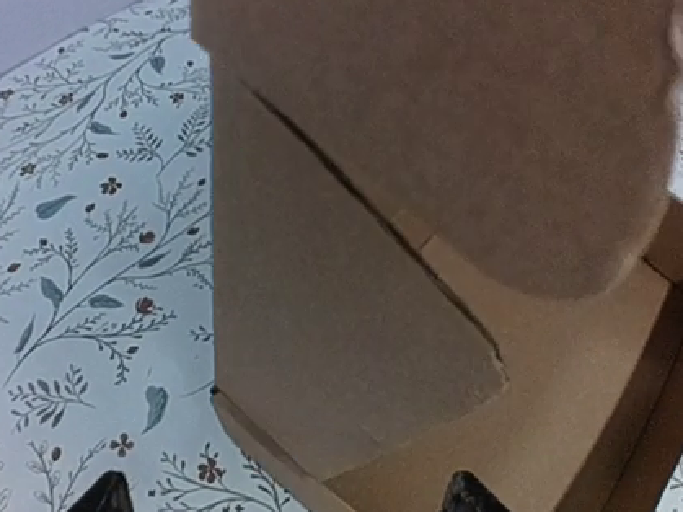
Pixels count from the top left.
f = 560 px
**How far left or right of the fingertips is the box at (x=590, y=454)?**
Right 161 mm.

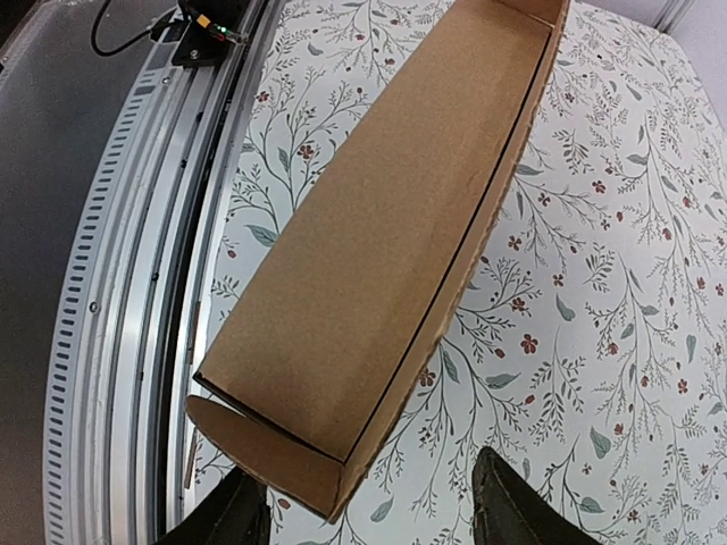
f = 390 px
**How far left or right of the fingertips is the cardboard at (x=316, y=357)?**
Left 17 mm.

